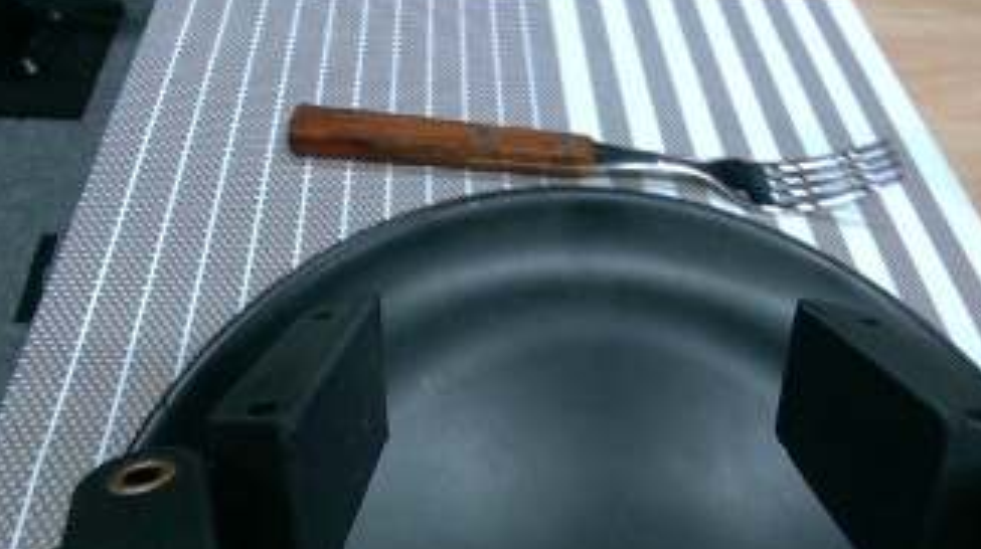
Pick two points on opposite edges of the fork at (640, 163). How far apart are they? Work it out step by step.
True size ≈ 21.7 cm
Opposite edges: (287, 142), (899, 179)
Apparent size = √((899 − 287)² + (179 − 142)²) = 613 px
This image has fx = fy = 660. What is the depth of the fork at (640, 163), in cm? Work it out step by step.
Distance from the camera = focal length × true size ÷ apparent size = 660 × 21.7 ÷ 613 = 23.4 cm
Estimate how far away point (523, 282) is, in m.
0.181
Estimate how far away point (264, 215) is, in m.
0.199
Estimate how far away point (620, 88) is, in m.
0.251
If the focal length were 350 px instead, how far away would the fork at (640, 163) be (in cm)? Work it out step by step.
Distance from the camera = focal length × true size ÷ apparent size = 350 × 21.7 ÷ 613 = 12.4 cm
